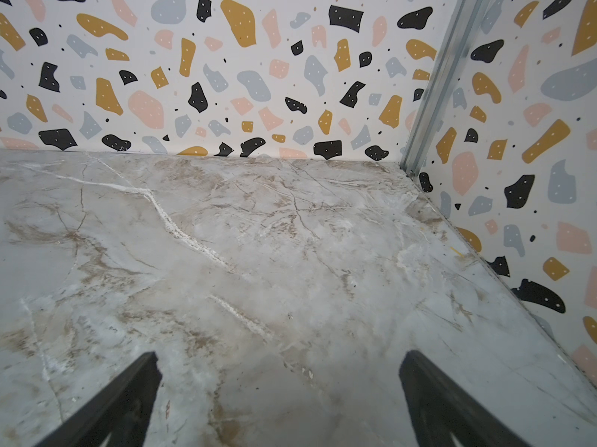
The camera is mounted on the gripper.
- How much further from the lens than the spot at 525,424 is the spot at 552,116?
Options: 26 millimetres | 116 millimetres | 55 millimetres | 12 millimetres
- 116 millimetres
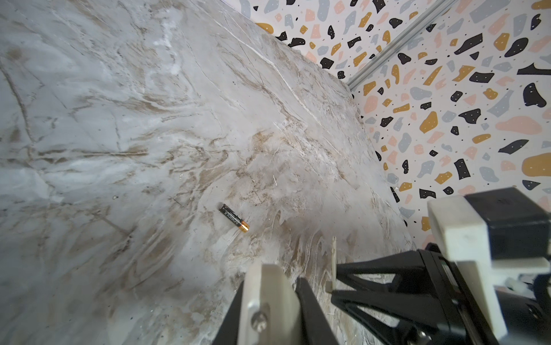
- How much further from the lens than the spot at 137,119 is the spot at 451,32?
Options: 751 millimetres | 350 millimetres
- 350 millimetres
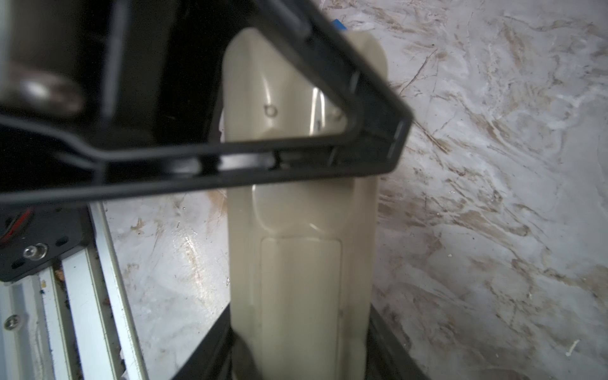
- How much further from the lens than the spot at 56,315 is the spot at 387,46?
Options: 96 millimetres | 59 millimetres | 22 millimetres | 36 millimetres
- 96 millimetres
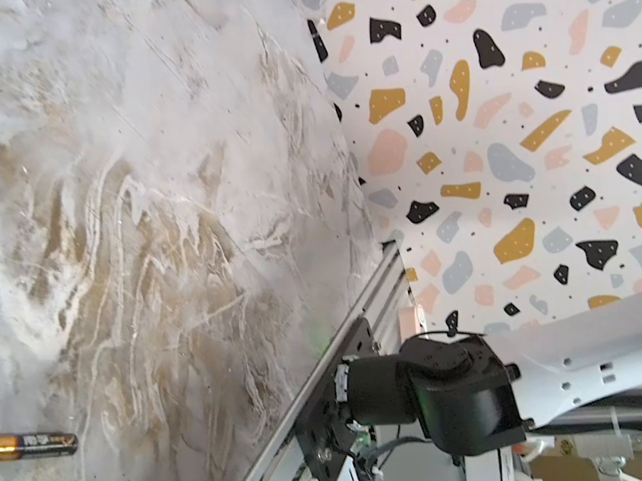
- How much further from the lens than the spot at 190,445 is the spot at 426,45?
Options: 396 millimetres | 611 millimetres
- 396 millimetres
